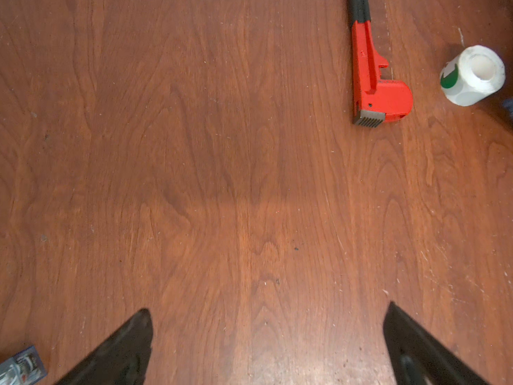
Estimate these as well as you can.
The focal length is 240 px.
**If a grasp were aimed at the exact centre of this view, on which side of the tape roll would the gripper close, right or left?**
left

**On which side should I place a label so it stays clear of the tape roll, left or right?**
left

